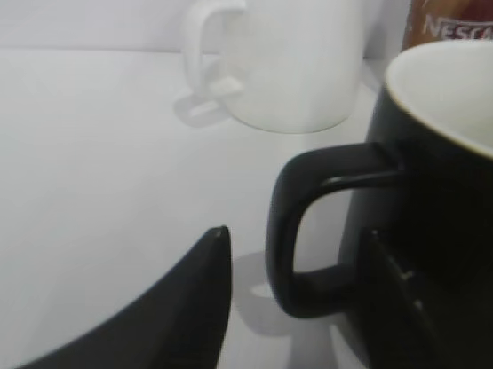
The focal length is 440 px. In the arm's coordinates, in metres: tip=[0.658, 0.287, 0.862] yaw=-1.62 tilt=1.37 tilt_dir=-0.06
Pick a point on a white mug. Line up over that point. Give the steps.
White mug: pixel (290, 5)
Going straight down, the gripper lands at: (294, 270)
Gap right in the image: about -0.002 m
Gap up in the image: about 0.143 m
Image right, in the arm's axes = (cos(yaw), sin(yaw)) = (cos(-1.62), sin(-1.62)) = (-0.049, -0.999)
Image up, in the arm's axes = (-sin(yaw), cos(yaw)) = (0.999, -0.049)
Move = gap right * image right + gap up * image up = -0.002 * (-0.049, -0.999) + 0.143 * (0.999, -0.049) = (0.143, -0.005) m
New position = tip + move = (0.658, 0.287) + (0.143, -0.005) = (0.801, 0.282) m
Length of the move = sqrt(0.143^2 + (-0.005)^2) = 0.143 m
Lined up before moving (within 0.02 m)? 0.143 >= 0.02, so no
